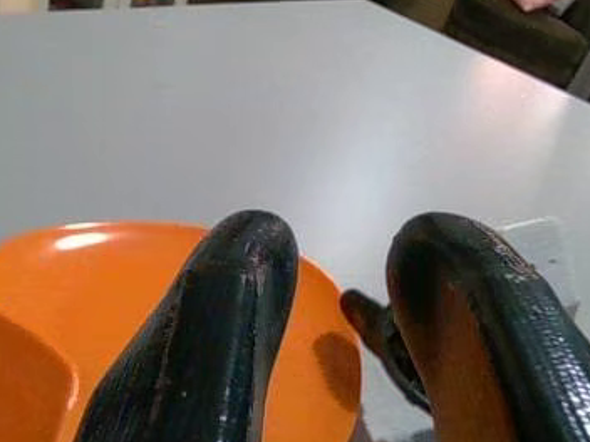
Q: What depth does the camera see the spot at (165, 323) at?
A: 7.7 centimeters.
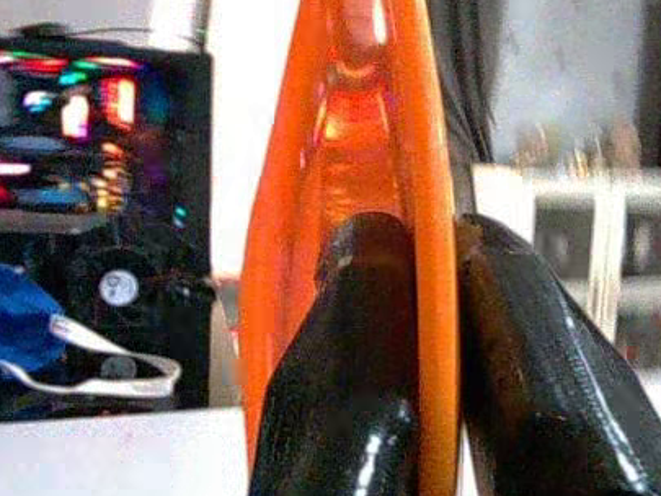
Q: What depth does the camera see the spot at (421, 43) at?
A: 7.6 centimeters.
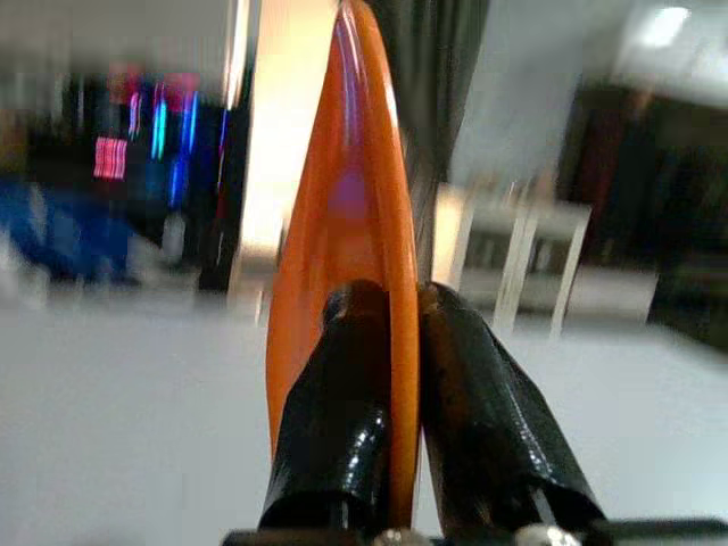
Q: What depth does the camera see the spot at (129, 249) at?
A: 87.1 centimeters.
